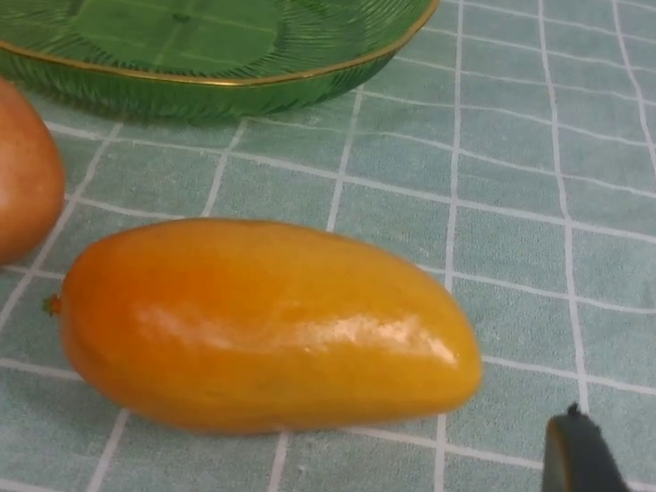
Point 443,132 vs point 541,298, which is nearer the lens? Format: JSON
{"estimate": "point 541,298"}

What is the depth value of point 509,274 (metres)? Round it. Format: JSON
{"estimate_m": 0.31}

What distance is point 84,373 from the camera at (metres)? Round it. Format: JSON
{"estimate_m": 0.22}

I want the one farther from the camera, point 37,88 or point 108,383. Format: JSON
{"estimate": "point 37,88"}

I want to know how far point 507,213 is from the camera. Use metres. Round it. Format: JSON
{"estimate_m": 0.34}

